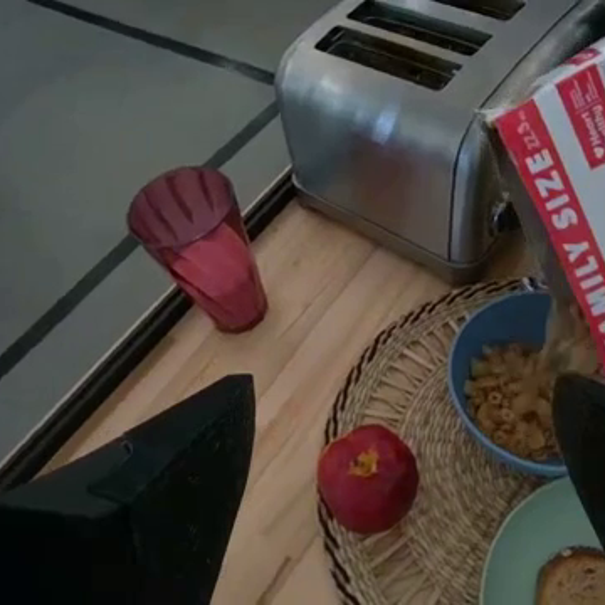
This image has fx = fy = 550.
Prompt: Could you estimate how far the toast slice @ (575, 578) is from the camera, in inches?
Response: Approximately 15.0 inches

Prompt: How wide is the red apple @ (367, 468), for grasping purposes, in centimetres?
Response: Approximately 7.0 centimetres

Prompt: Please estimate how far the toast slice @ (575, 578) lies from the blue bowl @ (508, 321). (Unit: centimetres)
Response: Approximately 19.6 centimetres

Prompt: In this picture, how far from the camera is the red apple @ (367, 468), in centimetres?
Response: Approximately 37.4 centimetres

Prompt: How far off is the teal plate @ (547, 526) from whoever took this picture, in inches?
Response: Approximately 15.7 inches

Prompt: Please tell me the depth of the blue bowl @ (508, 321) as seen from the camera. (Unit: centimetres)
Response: Approximately 45.3 centimetres

